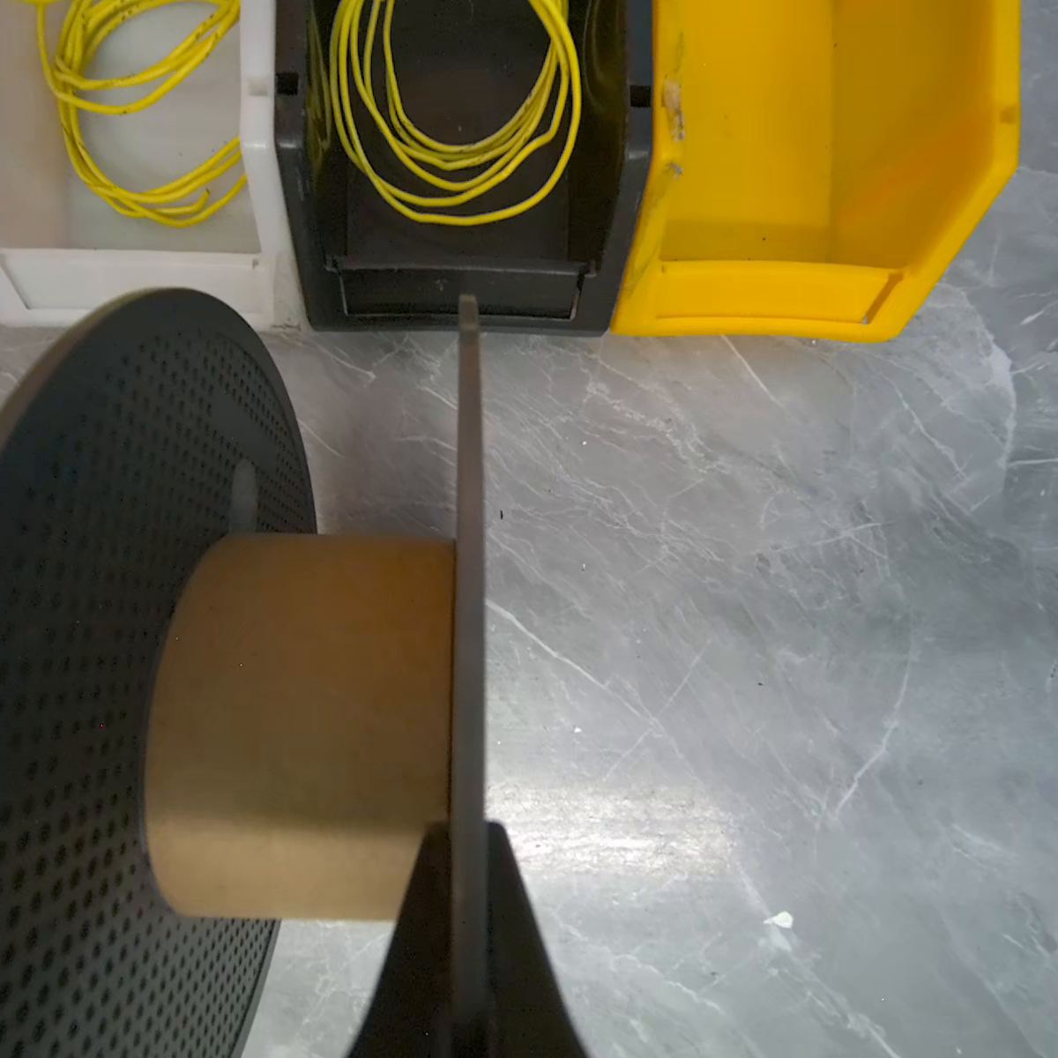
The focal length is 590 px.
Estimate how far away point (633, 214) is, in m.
0.204
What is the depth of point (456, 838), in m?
0.070
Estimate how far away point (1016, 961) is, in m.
0.281
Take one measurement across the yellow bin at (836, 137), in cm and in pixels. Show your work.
True size ≈ 12.2 cm
Opposite edges: (652, 162), (1012, 172)
Size in pixels = √((1012 − 652)² + (172 − 162)²) = 360 px
